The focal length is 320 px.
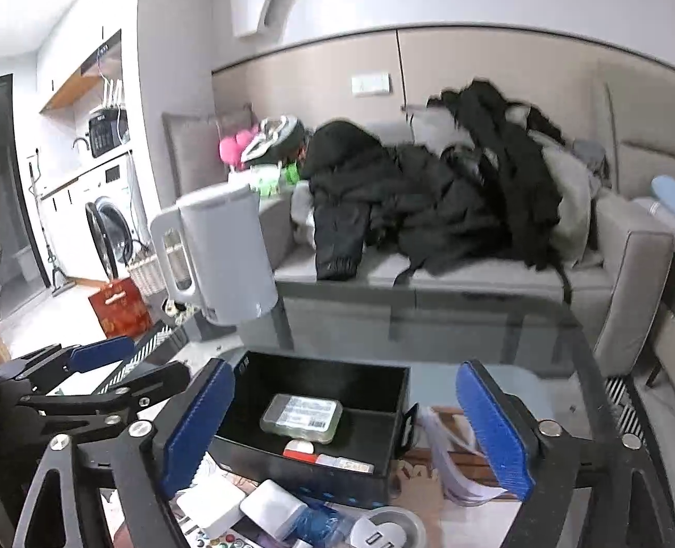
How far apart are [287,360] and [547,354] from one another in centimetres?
34.1

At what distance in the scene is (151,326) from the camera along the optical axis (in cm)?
136.9

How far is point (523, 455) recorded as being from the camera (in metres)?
0.06

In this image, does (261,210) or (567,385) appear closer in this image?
(567,385)

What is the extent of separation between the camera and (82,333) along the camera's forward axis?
4.652 ft

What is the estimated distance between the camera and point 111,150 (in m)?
1.28

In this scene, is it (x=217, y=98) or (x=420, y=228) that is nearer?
(x=420, y=228)

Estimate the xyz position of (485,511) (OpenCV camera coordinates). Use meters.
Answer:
(0.125, 0.202, 0.192)

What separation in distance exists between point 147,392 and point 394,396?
23.4cm

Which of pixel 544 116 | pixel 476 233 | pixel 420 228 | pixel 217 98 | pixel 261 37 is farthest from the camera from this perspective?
pixel 217 98

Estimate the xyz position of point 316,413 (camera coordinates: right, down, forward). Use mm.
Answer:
(-22, 144, 305)

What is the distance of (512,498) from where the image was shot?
19.5 cm

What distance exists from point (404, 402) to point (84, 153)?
7.210ft

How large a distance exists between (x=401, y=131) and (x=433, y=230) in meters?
0.62

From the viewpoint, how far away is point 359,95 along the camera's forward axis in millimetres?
1286

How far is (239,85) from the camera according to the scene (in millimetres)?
1436

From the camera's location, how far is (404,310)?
1.701ft

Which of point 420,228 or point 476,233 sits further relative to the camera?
point 420,228

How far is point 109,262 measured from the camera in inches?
50.64

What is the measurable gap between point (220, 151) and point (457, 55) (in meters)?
1.14

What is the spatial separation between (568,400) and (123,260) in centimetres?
178.9

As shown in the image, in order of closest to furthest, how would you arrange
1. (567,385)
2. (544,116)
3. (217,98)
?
(567,385)
(544,116)
(217,98)

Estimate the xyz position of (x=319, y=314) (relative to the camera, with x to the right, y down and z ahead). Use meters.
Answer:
(-0.031, 0.068, 0.540)
